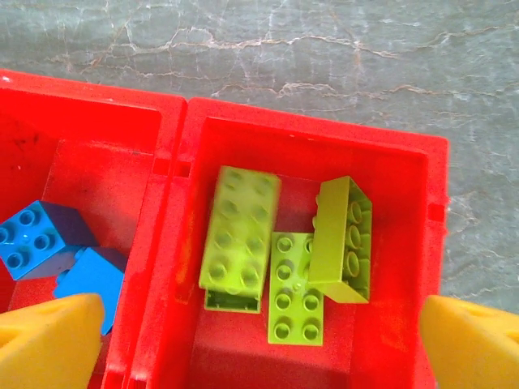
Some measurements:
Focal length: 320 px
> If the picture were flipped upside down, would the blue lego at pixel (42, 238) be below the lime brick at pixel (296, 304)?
yes
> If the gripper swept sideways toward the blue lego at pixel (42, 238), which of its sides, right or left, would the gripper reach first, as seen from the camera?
right
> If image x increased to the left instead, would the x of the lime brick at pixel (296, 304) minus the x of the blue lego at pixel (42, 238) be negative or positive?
negative
